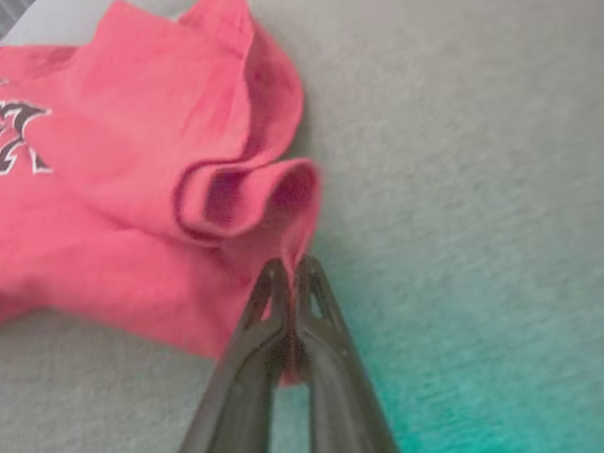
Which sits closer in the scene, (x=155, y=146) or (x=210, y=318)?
(x=210, y=318)

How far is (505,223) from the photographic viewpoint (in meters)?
0.119

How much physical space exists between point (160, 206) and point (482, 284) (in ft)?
0.326

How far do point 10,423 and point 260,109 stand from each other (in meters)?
0.144

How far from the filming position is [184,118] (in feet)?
0.549

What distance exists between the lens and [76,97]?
0.225 m

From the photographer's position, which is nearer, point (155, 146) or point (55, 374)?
point (55, 374)

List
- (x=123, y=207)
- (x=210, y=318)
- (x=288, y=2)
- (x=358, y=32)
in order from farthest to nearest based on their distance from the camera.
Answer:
(x=288, y=2), (x=358, y=32), (x=123, y=207), (x=210, y=318)

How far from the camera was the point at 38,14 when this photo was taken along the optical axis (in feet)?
2.383

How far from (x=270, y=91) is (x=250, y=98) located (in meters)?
0.016

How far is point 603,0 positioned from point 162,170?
0.633ft

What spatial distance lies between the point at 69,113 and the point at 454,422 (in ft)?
0.728

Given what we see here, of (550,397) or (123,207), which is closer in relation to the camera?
(550,397)

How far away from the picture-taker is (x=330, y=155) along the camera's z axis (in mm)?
152

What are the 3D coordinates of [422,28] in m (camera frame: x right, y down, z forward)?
(0.056, -0.093, 0.189)

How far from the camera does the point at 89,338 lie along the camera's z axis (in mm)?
133

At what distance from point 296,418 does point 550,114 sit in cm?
12.9

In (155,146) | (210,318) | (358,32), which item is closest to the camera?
(210,318)

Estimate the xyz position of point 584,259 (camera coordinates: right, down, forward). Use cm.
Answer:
(7.6, 0.9, 10.7)

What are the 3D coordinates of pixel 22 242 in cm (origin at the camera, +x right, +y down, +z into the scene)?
(-11.8, 0.7, 16.0)

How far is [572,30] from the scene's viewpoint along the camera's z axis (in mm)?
159

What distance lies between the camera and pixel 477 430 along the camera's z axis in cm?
9.2

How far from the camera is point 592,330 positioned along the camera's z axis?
0.098 meters
